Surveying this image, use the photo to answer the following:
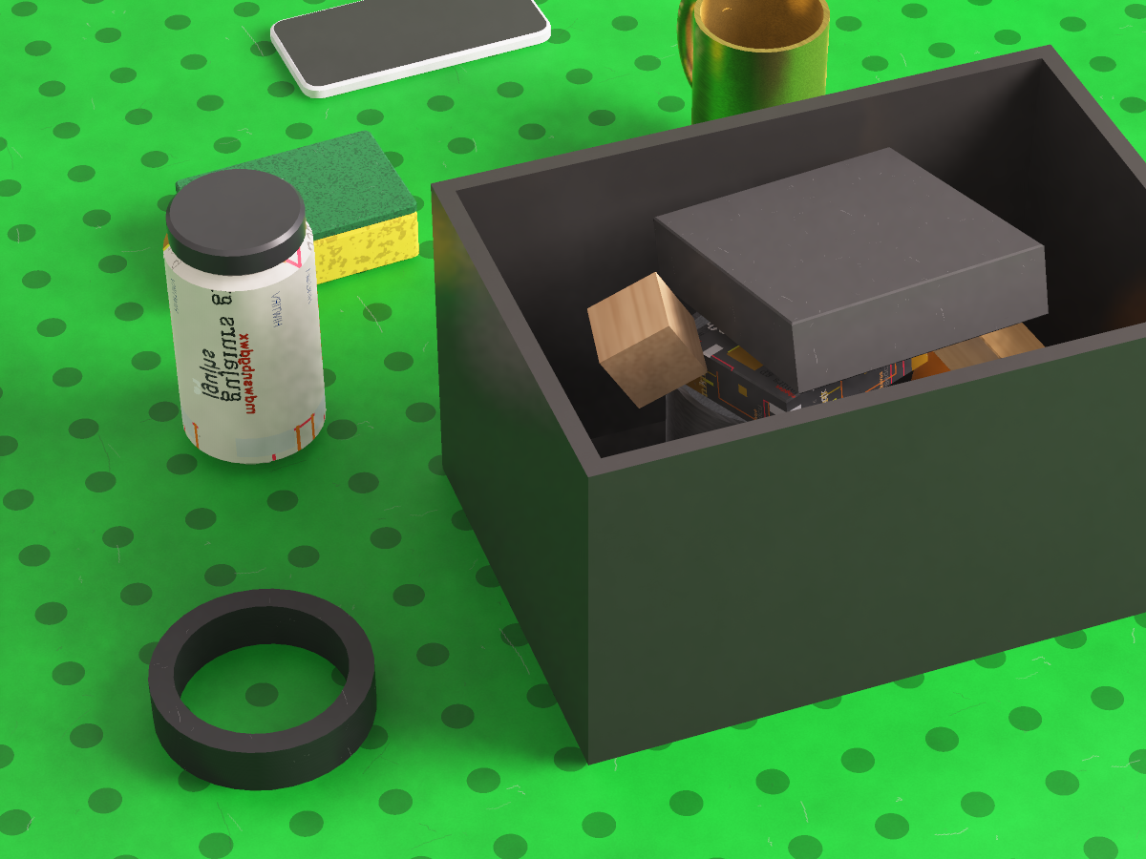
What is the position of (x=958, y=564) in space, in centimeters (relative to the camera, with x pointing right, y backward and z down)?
(16.6, -141.5, 5.8)

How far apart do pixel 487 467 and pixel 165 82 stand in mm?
418

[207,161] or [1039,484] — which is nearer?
[1039,484]

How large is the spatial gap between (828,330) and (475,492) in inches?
8.71

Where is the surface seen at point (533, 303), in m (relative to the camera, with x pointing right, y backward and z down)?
(-0.018, -1.495, -0.057)

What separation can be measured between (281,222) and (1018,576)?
36.4 centimetres

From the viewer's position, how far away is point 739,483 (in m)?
1.334

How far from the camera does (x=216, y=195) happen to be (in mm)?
1497

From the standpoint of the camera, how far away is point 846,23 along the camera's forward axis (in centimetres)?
181.9

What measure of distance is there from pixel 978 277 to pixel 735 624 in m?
0.178

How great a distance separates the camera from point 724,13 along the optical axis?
168.2 cm

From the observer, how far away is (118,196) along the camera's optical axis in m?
1.708

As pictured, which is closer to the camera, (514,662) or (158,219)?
(514,662)

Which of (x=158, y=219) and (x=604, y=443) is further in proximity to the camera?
(x=158, y=219)

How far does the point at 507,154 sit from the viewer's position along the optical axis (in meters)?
1.733

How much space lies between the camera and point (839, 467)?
1.349 m

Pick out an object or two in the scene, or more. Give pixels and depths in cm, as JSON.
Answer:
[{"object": "box", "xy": [850, 268], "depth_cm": 138.3}, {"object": "phone", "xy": [400, 39], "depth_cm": 179.6}]

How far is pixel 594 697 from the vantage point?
54.66 inches
